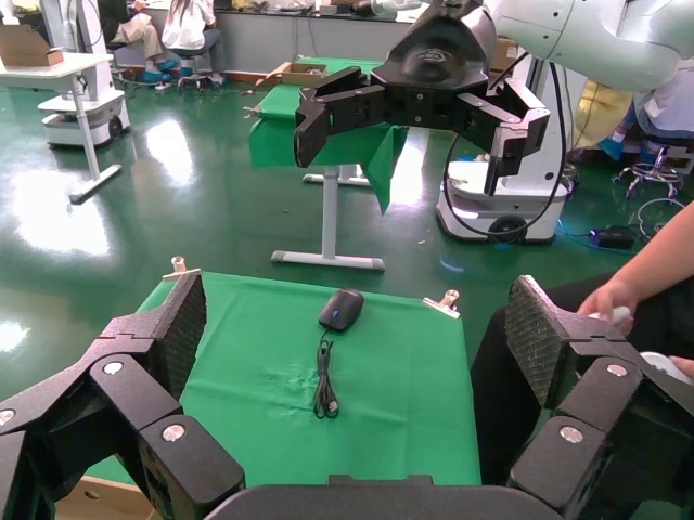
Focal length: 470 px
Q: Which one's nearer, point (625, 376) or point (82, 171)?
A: Point (625, 376), it seems.
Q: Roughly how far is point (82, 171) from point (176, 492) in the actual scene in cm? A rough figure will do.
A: 342 cm or so.
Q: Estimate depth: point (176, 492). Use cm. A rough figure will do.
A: 8 cm.
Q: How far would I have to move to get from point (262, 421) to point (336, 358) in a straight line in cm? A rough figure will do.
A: The distance is about 17 cm.
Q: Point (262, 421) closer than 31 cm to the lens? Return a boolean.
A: false
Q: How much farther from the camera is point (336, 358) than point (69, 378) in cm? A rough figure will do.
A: By about 67 cm.
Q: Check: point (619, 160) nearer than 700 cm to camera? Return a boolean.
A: true
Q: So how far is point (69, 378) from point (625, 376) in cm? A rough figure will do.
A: Roughly 12 cm.
